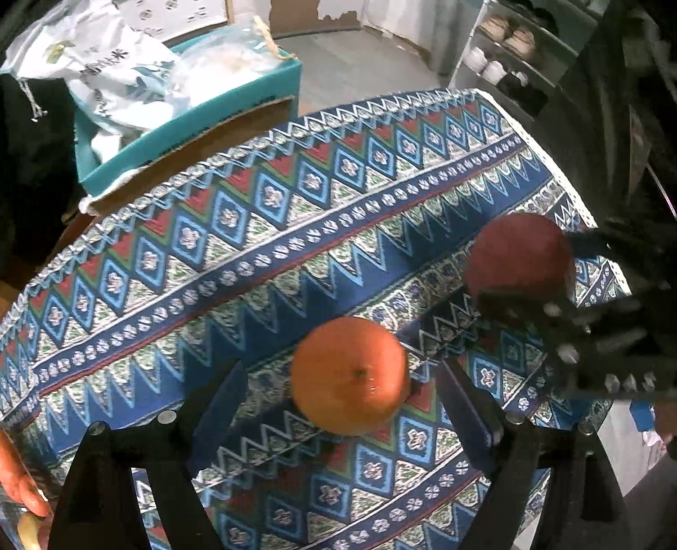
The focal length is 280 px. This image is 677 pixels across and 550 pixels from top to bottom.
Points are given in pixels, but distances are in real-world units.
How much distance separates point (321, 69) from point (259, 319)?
117.1 cm

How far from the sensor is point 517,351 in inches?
7.45

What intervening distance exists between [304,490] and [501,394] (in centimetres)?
16.1

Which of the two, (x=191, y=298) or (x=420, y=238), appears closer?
(x=191, y=298)

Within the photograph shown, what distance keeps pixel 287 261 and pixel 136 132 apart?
33.5 centimetres

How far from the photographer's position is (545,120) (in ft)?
1.652

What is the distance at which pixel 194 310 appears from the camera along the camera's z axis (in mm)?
173

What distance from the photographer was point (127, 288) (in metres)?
0.164

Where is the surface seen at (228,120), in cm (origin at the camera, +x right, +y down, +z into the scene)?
(-15.0, -21.4, 31.6)

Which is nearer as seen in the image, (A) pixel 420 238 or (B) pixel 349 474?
(B) pixel 349 474

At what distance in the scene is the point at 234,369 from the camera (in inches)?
3.84

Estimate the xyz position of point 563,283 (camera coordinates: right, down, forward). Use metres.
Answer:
(0.120, 0.003, 0.112)

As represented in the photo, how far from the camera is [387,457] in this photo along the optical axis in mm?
154

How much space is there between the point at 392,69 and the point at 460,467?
1387 millimetres

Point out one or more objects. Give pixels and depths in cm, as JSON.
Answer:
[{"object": "orange", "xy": [350, 375], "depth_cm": 12.5}, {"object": "teal box", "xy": [198, 117], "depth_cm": 28.0}]

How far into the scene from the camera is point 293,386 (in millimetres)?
134

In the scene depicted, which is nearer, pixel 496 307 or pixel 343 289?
pixel 496 307

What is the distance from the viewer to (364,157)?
23.3 centimetres
